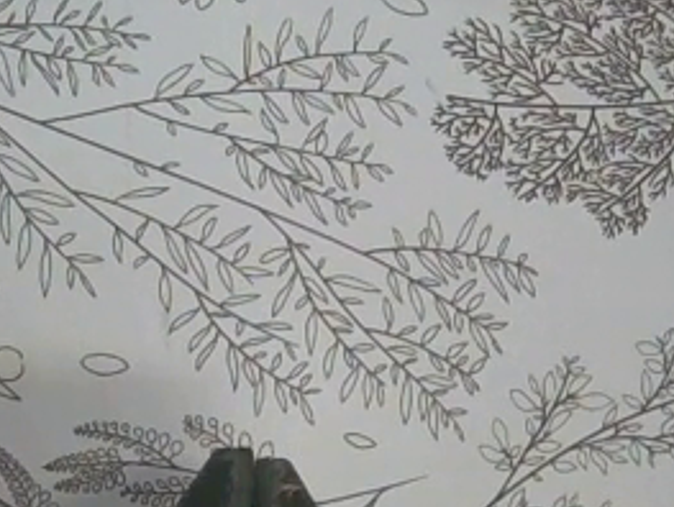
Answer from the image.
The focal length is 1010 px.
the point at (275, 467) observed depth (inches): 5.3
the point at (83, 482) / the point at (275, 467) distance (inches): 1.9
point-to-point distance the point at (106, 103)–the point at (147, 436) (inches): 2.4
